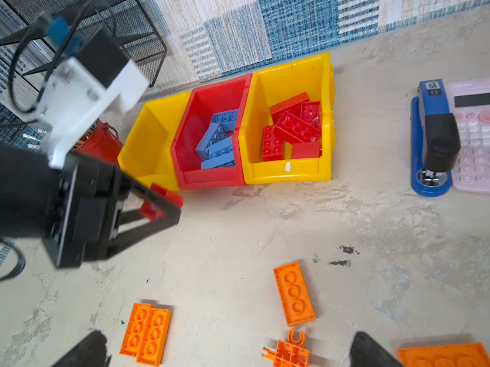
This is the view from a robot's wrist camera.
1. Moving from the single orange brick at pixel (294, 293) to the blue-and-black stapler, does the horizontal pixel coordinate increase?
yes
2. For the quickest grab of the blue-and-black stapler, should the gripper parked at the right or left edge of the picture be used?
right
